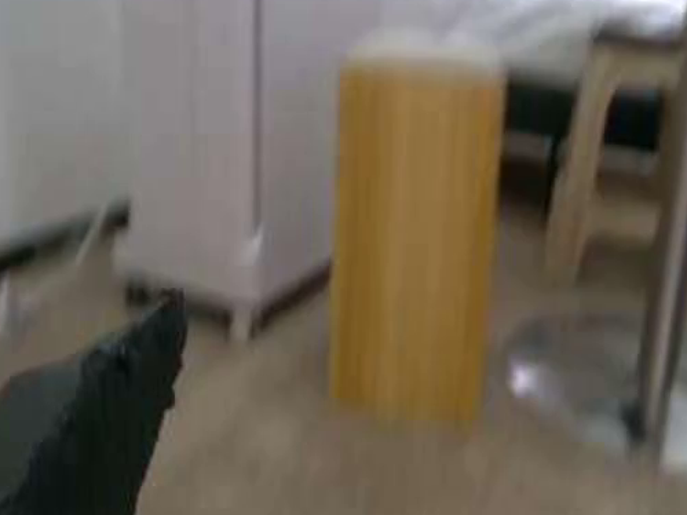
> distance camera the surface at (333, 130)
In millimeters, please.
Roughly 1359 millimeters
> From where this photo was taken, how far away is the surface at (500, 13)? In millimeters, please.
Roughly 2042 millimeters
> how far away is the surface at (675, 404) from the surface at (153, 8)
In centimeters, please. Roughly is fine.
Roughly 98 centimeters
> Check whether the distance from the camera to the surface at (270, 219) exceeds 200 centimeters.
No
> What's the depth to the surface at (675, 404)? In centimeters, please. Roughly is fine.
Roughly 101 centimeters
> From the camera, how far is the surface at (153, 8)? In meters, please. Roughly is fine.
Roughly 1.16 meters
